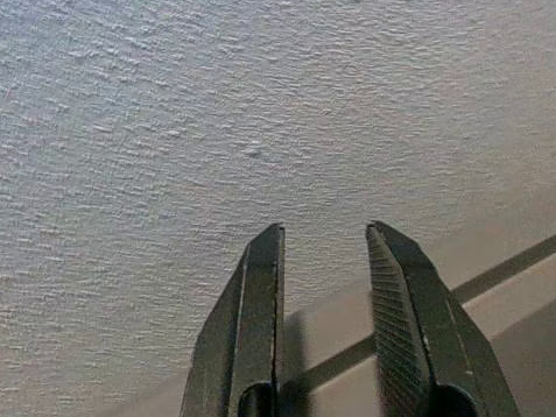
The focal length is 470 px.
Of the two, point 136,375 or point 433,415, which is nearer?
point 433,415

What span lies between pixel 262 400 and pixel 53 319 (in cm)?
21.8

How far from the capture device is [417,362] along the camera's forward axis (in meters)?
0.074

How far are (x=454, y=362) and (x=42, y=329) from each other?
237 millimetres

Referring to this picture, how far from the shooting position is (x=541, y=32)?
0.296m

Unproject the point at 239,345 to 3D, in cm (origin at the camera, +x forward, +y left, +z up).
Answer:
(7.4, 0.6, -2.1)

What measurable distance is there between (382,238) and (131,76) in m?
0.147

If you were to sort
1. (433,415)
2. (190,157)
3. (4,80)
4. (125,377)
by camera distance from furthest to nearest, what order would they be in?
(125,377) → (190,157) → (4,80) → (433,415)

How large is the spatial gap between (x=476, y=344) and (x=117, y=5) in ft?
0.589

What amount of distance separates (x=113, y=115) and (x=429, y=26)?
0.174 metres

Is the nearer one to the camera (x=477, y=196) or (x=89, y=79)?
(x=89, y=79)

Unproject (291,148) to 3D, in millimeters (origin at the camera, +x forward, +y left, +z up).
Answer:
(258, -7, 33)

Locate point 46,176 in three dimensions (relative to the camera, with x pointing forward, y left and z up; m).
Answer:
(0.210, 0.103, 0.014)

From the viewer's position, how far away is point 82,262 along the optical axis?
240mm

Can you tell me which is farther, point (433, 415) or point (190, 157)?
point (190, 157)

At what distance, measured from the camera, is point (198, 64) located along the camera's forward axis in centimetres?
21.3

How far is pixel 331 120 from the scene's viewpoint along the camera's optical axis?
10.22 inches

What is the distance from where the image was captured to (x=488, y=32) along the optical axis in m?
0.278

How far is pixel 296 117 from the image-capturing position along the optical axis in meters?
0.249

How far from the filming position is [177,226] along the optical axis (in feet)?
0.828

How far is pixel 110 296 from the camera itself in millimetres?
258

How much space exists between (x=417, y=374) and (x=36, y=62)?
0.182 m

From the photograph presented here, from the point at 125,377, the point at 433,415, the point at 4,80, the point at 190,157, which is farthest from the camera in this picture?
the point at 125,377
